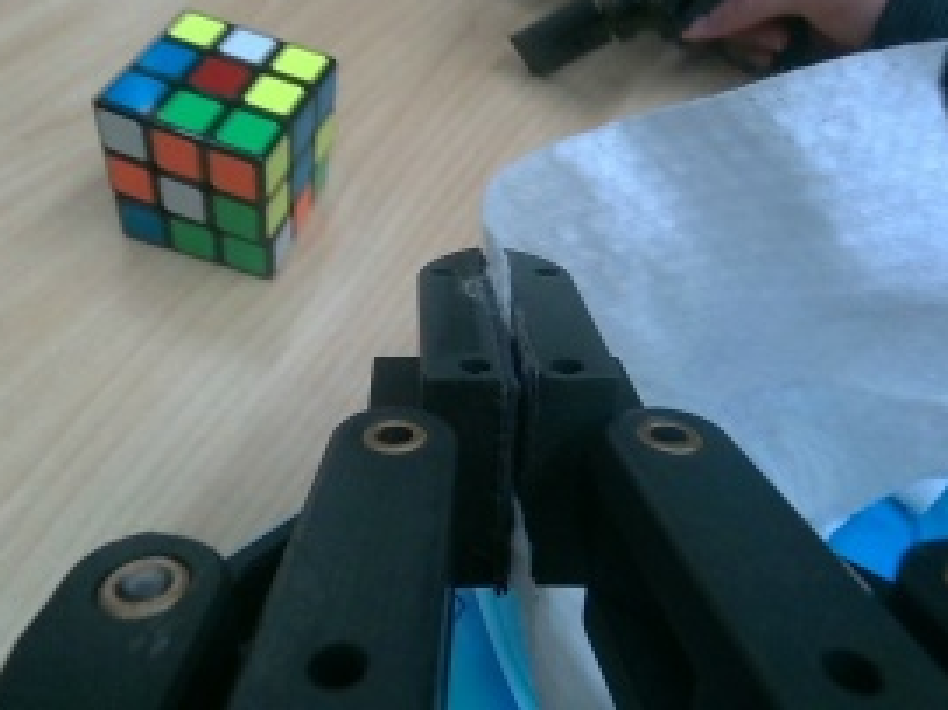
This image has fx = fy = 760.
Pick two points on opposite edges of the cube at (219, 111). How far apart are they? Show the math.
Actual span ≈ 7.7 cm
Opposite edges: (174, 249), (247, 30)
Span in the image = √((247 - 174)² + (249 - 30)²) = 231 px
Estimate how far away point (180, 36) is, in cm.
24.6
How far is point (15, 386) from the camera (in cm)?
22.5
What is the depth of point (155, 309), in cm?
24.8
